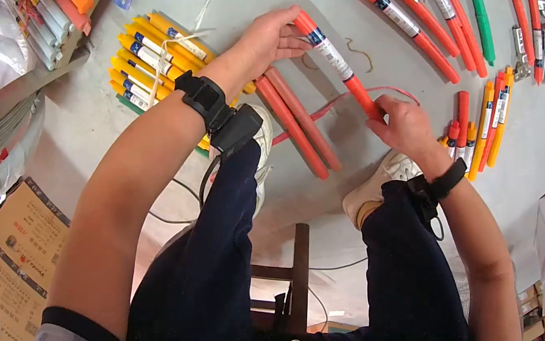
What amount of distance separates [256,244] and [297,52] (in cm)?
54.2

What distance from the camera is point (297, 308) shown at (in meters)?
0.461

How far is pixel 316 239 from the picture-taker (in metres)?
0.631

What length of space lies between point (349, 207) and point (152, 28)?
0.512m

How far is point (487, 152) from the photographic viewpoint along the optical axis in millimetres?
410

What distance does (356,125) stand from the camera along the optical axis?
1.437 feet

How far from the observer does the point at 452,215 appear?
267 millimetres

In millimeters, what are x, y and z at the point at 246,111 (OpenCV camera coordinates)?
(-29, -65, 273)

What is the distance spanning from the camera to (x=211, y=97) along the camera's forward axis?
0.238 metres

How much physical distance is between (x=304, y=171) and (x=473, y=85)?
0.395 meters

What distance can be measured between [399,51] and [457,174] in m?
0.217

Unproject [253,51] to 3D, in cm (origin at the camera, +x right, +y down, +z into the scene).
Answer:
(-2.3, -13.1, 25.6)

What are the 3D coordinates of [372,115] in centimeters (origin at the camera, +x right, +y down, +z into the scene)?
(15.5, -8.3, 36.3)

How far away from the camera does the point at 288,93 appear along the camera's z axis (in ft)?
1.309

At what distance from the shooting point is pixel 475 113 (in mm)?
379

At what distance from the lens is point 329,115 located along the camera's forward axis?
43.2cm

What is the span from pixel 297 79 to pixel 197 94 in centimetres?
22.0
